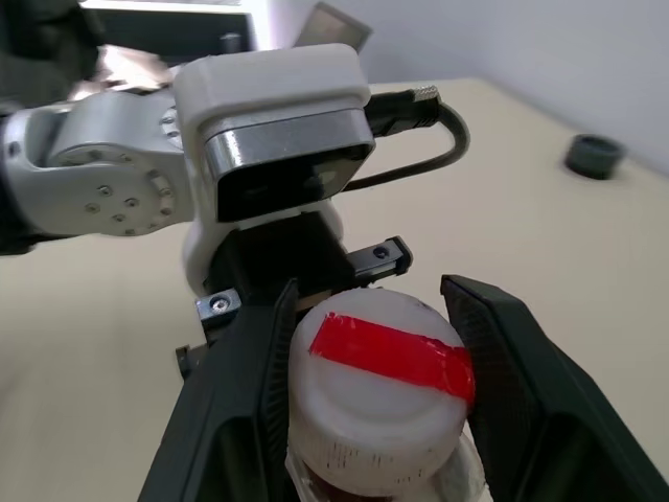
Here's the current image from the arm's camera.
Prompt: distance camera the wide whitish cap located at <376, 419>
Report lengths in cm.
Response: approximately 7.6 cm

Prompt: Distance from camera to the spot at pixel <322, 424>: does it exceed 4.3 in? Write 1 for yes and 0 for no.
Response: 0

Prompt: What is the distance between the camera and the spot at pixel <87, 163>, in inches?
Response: approximately 6.5 in

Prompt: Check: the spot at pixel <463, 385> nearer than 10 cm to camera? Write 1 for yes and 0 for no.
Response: 1

